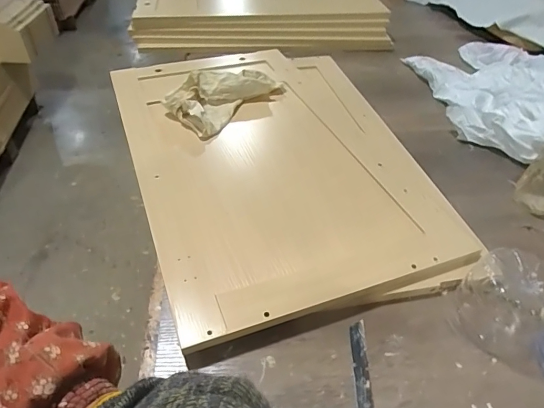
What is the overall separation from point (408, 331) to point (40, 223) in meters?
1.792

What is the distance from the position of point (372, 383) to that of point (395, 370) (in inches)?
1.25

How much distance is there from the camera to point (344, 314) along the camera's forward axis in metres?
0.452

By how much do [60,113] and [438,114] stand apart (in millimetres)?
2278

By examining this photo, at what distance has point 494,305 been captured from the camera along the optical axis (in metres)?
0.467

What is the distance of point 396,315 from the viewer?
1.500 ft

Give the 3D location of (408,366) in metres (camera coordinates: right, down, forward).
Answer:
(0.142, 0.171, 0.418)

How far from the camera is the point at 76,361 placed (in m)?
0.278

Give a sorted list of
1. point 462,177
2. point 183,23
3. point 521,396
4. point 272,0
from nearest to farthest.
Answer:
point 521,396, point 462,177, point 183,23, point 272,0

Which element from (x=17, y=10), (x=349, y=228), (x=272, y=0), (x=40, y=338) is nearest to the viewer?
(x=40, y=338)

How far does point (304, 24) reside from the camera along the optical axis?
3.029 ft

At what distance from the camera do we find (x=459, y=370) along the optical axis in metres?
0.419

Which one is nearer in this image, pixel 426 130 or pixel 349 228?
pixel 349 228

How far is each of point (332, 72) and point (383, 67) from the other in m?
0.153

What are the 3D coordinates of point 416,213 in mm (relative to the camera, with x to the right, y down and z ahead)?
(192, 13, 534)

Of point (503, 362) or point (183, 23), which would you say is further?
point (183, 23)

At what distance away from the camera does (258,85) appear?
0.706 m

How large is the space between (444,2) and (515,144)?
2.135ft

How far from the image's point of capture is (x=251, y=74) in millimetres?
727

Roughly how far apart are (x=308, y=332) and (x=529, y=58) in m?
0.862

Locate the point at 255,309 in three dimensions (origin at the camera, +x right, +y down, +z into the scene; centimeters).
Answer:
(-1.9, 11.4, 41.8)

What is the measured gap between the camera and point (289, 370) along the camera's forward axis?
0.404 metres
